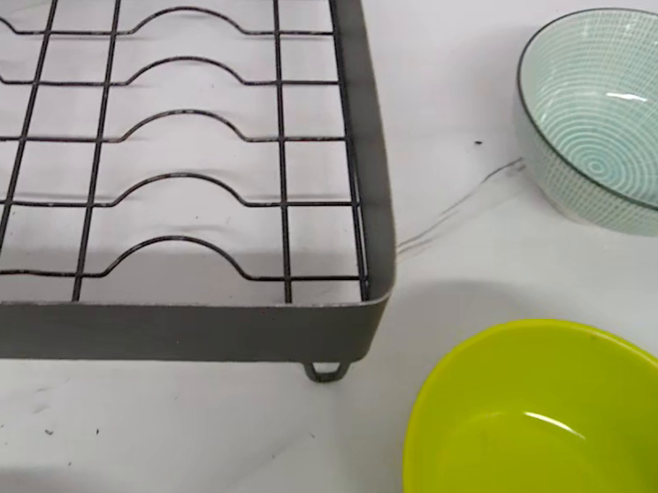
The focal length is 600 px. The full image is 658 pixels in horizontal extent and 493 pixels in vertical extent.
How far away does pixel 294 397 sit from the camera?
10.02 inches

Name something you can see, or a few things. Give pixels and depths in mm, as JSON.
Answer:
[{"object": "lime green bowl", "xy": [594, 463], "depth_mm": 244}]

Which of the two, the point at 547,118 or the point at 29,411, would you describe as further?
the point at 547,118

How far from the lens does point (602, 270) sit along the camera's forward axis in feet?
1.001

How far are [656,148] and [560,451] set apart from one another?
0.157 meters

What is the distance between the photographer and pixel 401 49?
36.4cm

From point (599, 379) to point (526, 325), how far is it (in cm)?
3.5

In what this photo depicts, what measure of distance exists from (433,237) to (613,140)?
0.104 meters

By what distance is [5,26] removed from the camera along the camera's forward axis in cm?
30.3

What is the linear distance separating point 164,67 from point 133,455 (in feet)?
0.615

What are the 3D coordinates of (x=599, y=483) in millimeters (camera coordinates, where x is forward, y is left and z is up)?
(243, -99, -83)

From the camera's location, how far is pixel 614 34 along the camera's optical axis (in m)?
0.311

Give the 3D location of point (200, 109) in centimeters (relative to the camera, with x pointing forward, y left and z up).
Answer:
(30.8, 7.0, 6.9)

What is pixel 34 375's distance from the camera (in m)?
0.242

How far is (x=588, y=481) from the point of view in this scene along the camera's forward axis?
0.797 ft

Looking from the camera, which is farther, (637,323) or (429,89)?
(429,89)

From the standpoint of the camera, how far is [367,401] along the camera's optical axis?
258 millimetres
